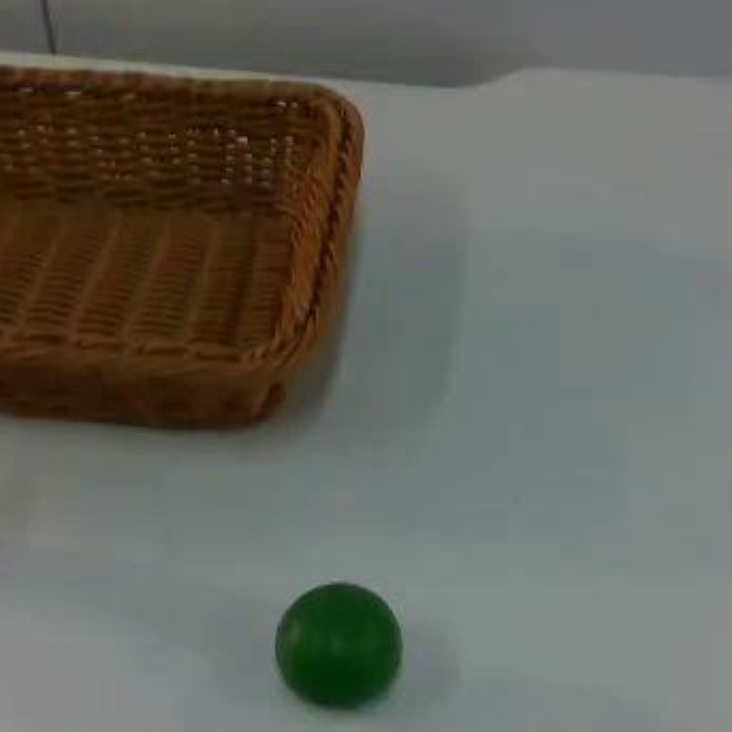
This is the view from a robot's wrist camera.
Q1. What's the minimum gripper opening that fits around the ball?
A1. 4.3cm

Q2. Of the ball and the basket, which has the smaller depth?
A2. the ball

